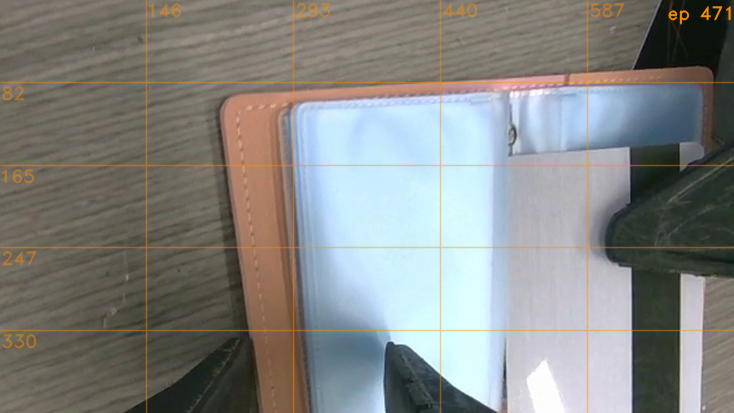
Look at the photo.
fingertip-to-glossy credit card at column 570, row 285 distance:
80 mm.
